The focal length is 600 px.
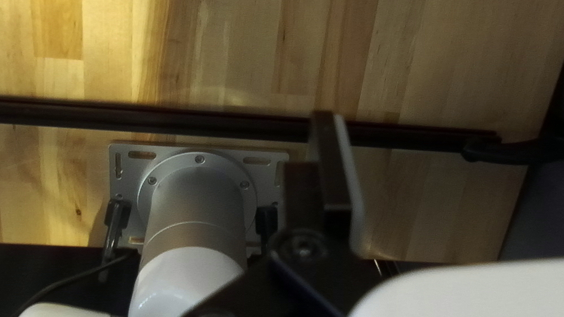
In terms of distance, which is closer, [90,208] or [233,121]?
[233,121]

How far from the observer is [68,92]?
577 mm

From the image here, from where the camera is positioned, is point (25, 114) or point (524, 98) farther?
point (524, 98)

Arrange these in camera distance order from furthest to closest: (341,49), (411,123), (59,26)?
(411,123), (341,49), (59,26)

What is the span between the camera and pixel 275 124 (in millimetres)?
601

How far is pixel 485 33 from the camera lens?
0.597m

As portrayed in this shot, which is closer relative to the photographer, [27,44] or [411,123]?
[27,44]

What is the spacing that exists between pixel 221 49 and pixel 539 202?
381 millimetres

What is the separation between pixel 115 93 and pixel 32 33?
0.094 m

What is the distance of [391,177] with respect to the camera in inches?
25.93

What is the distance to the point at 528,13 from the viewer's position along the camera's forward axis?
0.592m

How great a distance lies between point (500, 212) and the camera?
2.283ft

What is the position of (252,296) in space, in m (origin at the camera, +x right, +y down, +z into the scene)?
(-0.005, 0.023, 0.100)

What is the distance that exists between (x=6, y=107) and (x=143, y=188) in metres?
0.154

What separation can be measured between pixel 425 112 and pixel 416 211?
120 mm

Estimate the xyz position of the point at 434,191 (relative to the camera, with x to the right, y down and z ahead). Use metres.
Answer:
(0.169, 0.036, 0.673)

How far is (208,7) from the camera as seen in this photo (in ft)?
1.818

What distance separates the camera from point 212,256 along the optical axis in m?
0.470

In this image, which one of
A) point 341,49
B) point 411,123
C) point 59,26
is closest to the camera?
point 59,26

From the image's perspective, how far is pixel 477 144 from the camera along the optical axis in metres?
0.619

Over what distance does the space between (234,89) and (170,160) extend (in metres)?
0.096

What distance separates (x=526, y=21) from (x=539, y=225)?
22.0 centimetres

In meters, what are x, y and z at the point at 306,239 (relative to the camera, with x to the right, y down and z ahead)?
(0.004, 0.014, 0.105)
